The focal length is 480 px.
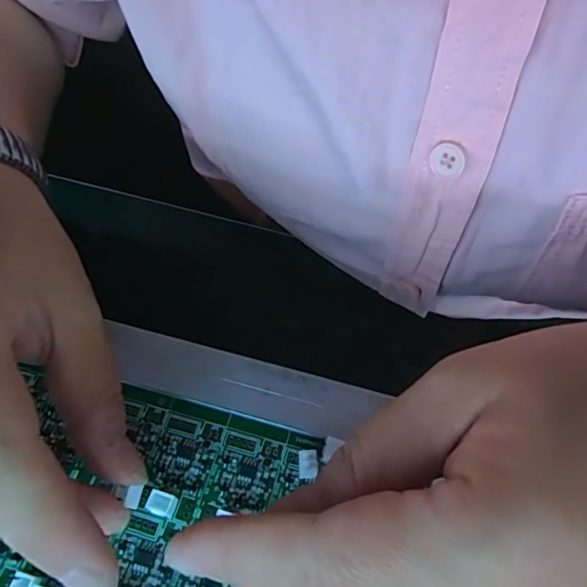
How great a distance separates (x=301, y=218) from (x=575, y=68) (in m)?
0.116

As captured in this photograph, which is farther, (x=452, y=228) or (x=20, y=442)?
(x=452, y=228)

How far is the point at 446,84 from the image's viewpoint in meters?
0.153

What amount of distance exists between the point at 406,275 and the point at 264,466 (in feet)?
0.338

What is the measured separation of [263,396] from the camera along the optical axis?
0.581 ft

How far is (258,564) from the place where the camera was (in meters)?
0.099

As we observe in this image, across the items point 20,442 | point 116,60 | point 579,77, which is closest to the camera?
point 20,442

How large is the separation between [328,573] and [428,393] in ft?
0.154

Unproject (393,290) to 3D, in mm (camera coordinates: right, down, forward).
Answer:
(49, -1, 233)

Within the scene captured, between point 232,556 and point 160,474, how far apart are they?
0.224ft

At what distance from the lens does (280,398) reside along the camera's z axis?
0.176 meters

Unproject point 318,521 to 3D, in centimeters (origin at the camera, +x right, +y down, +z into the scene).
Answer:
(0.5, 4.5, 9.6)

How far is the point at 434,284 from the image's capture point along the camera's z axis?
20.9 cm

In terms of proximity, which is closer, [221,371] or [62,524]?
[62,524]

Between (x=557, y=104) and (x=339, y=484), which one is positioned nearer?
(x=339, y=484)

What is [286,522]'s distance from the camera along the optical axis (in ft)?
0.329

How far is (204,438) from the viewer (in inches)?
6.68

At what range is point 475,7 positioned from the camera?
0.452ft

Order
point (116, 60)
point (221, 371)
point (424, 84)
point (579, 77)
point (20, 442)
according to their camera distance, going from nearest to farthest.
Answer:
point (20, 442), point (579, 77), point (424, 84), point (221, 371), point (116, 60)

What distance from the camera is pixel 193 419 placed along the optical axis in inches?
6.82

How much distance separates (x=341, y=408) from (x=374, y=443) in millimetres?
58

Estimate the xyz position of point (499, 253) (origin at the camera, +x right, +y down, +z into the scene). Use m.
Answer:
(0.080, -0.015, 0.187)

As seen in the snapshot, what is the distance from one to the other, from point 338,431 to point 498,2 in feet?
0.460
